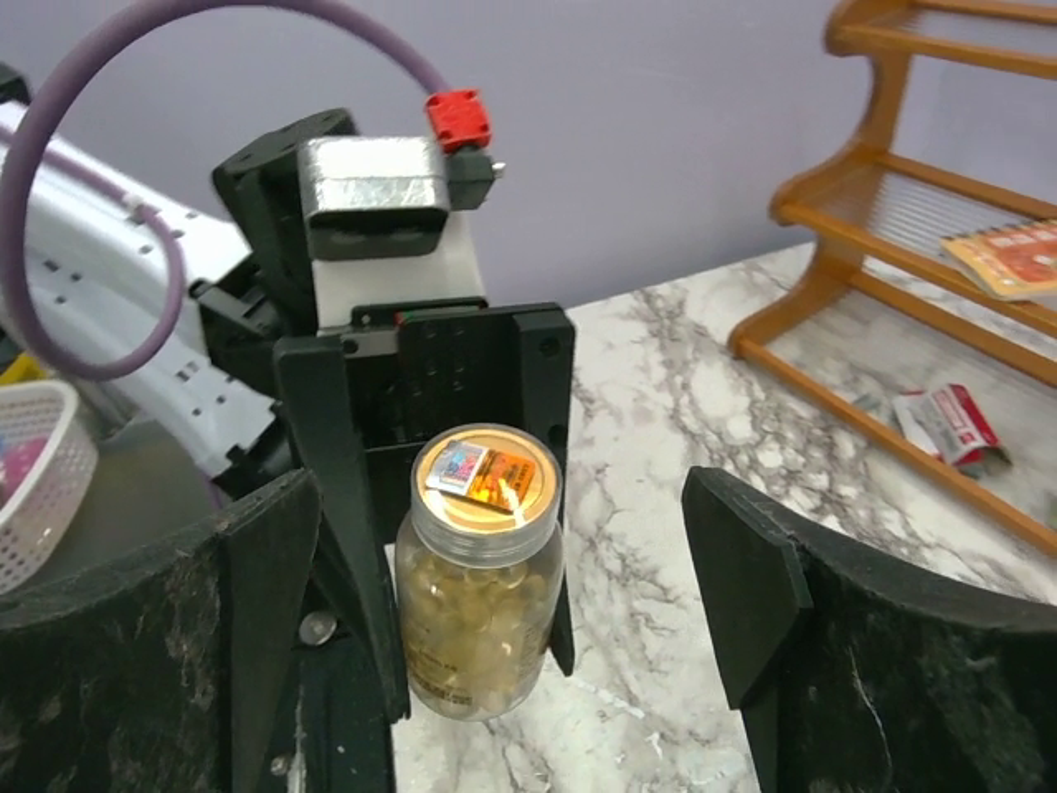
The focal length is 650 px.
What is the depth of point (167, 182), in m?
0.619
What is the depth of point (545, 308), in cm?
23.5
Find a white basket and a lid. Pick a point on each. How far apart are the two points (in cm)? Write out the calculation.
White basket: pixel (38, 408), depth ≈ 69.8 cm
Lid: pixel (486, 479), depth ≈ 16.8 cm
Offset in the image plane ≈ 52.4 cm
Depth offset = 69.8 - 16.8 = 53.0 cm
Total distance = sqrt(offset in the image plane^2 + depth offset^2) = sqrt(52.4^2 + 53.0^2) = 74.5 cm
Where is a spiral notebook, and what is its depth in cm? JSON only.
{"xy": [1011, 260], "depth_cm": 45.7}
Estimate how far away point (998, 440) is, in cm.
54.8
